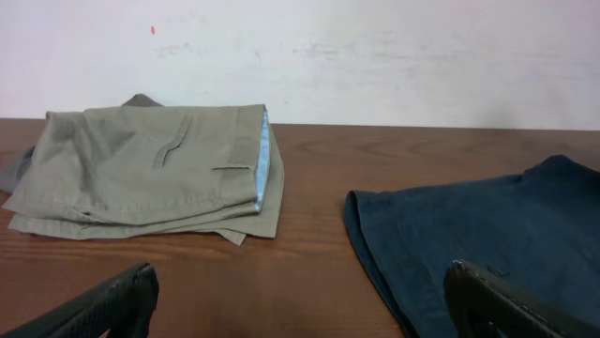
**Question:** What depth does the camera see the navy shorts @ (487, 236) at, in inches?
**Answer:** 13.5 in from the camera.

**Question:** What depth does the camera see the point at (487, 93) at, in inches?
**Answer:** 23.9 in from the camera.

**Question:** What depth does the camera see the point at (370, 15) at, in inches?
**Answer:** 20.3 in from the camera.

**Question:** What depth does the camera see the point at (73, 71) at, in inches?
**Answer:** 20.6 in from the camera.

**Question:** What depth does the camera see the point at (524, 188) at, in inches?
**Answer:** 16.5 in from the camera.

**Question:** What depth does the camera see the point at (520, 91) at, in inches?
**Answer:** 24.0 in from the camera.

